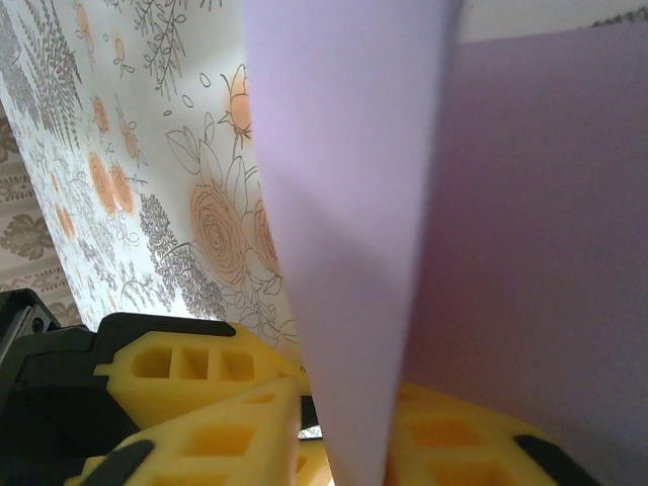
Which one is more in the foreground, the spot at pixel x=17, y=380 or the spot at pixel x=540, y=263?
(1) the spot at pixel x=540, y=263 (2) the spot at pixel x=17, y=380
(1)

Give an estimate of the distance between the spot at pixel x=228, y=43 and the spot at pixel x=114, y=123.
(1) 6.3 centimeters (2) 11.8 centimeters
(2)

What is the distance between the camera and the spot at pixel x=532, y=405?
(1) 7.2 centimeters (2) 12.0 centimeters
(1)

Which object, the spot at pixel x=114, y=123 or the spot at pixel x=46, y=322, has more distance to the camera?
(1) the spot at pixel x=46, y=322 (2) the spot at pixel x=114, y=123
(2)

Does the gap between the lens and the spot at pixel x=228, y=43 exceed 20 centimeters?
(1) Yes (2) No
(2)

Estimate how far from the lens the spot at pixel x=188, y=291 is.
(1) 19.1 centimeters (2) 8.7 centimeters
(1)

